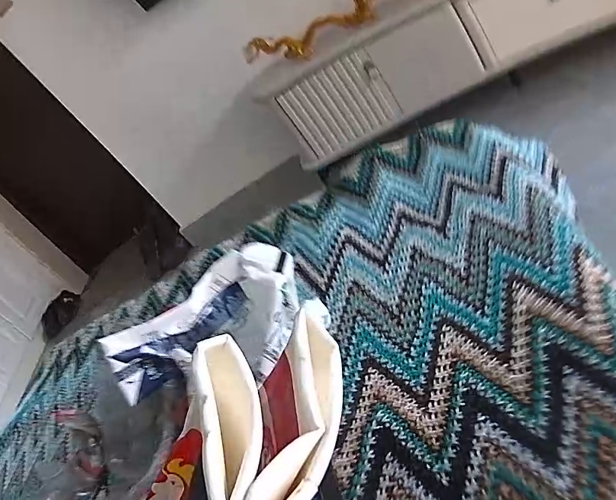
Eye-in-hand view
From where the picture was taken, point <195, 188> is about 1.77 m away.
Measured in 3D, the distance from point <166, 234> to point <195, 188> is 0.27 m.
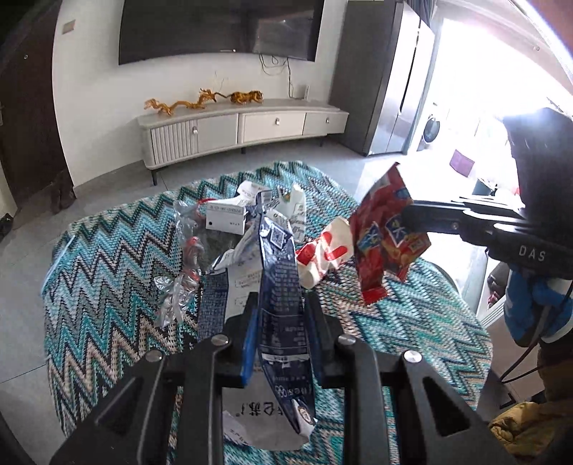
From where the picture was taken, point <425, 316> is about 0.25 m away.
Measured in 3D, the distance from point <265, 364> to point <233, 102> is 1.67 m.
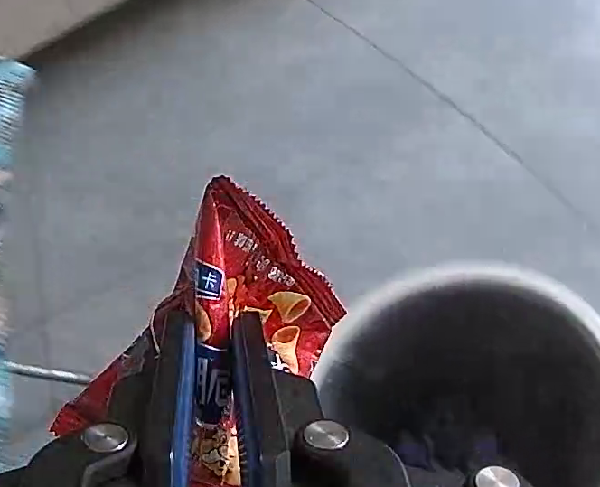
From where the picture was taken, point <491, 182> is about 0.81 m away.
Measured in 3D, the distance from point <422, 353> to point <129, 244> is 0.63 m.
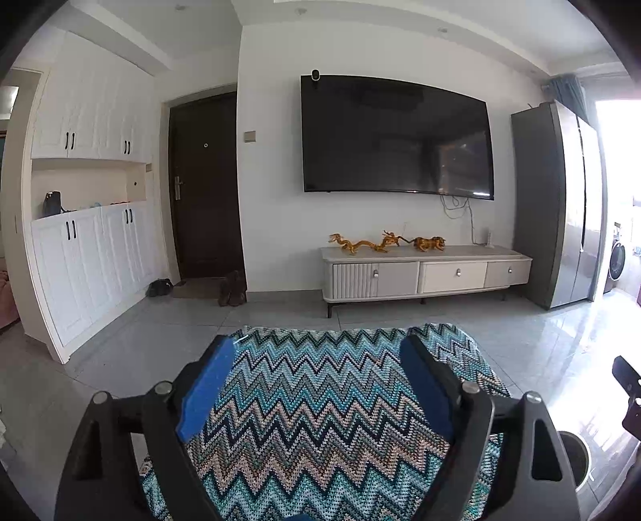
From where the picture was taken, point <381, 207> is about 1.69 m away.
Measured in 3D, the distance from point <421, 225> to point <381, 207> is 0.36 m.
